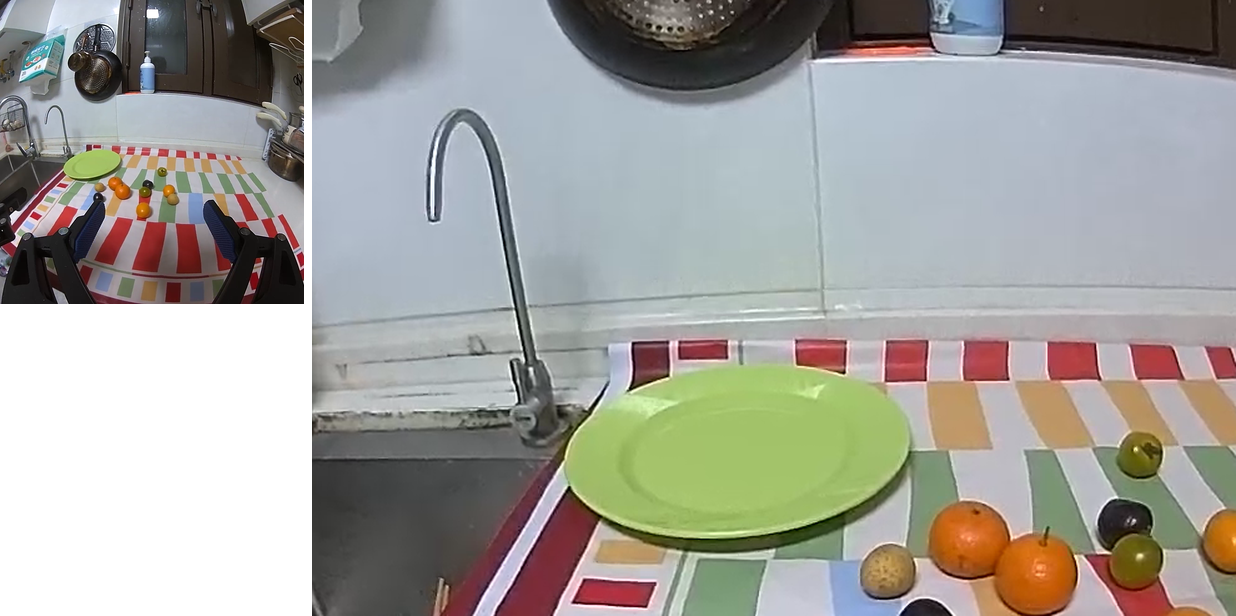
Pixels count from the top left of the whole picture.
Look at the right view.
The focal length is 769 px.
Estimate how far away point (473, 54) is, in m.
0.55
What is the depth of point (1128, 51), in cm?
55.4
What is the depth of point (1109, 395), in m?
0.54
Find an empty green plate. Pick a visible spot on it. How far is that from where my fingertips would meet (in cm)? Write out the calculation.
Where the fingertips would meet: pixel (747, 615), depth: about 13.1 cm
Empty green plate: pixel (736, 467), depth: about 48.4 cm
Ahead = object depth - fingertip depth = 48.4 - 13.1 = 35.3 cm
Right of the fingertips: about -0.7 cm
Down from the fingertips: about -0.2 cm
Total distance = sqrt(ahead^2 + right^2 + down^2) = sqrt(35.3^2 + (-0.7)^2 + (-0.2)^2) = 35.3 cm
